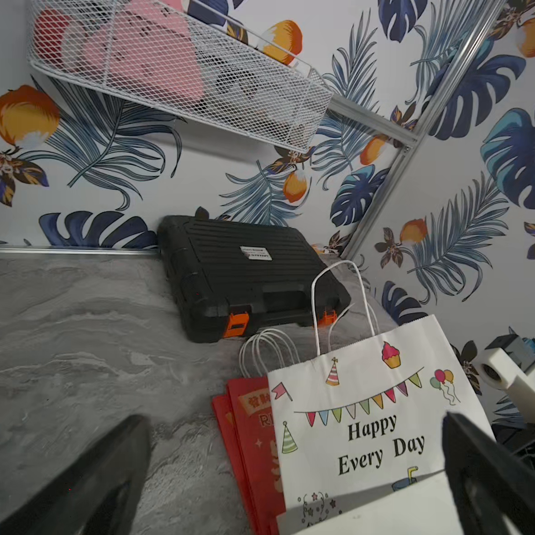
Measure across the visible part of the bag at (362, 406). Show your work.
Physical size ~ 19.6 cm
Opposite edges: (277, 442), (460, 366)
Apparent size = sqrt((460 - 277)**2 + (442 - 366)**2) = 198 px
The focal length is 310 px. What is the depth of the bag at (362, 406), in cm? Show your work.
Depth = focal length * physical size / apparent size = 310 * 19.6 / 198 = 30.7 cm
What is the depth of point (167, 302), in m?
0.552
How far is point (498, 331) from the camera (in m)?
0.722
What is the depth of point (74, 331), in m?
0.437
